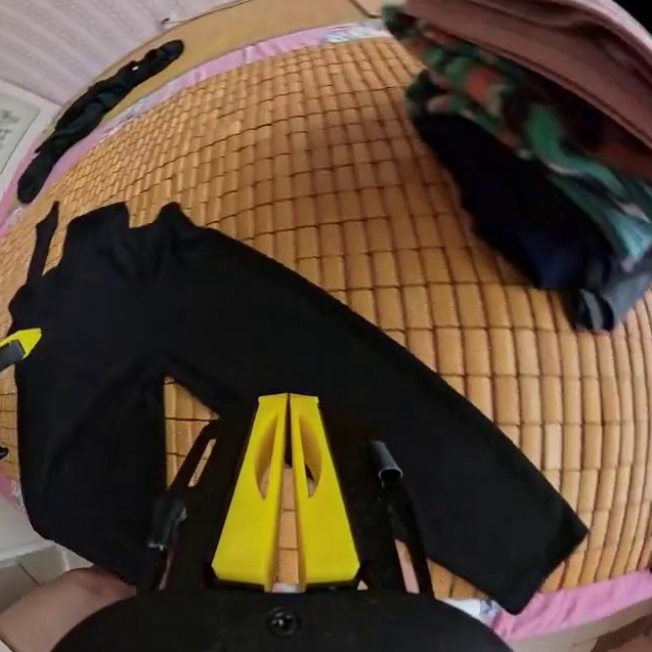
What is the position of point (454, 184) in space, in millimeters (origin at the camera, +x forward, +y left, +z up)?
(296, -144, 162)

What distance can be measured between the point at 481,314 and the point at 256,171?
1.046 feet

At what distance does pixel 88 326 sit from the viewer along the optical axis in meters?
0.36

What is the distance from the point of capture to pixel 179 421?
0.29 meters

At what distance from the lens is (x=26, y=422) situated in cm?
35.0

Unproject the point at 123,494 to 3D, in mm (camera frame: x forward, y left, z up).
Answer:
(275, 271, -214)

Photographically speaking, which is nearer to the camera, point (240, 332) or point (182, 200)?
point (240, 332)

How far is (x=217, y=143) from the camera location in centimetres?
40.1

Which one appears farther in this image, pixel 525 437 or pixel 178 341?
pixel 178 341

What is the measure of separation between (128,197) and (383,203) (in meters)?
0.44

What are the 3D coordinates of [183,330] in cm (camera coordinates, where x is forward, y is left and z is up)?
(30.9, 16.3, 0.1)

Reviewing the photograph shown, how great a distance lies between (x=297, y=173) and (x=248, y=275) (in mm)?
150

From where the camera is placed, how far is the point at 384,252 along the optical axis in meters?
0.29

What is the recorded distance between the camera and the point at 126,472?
28.2cm

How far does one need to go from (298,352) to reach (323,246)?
0.12 meters

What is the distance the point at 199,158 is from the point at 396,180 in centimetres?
30.6

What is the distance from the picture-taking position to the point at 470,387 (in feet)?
0.78

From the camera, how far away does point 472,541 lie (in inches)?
7.64

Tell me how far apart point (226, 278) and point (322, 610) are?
32.1 cm

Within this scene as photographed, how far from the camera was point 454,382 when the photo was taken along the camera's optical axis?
0.24m

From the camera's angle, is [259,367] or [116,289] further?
[116,289]
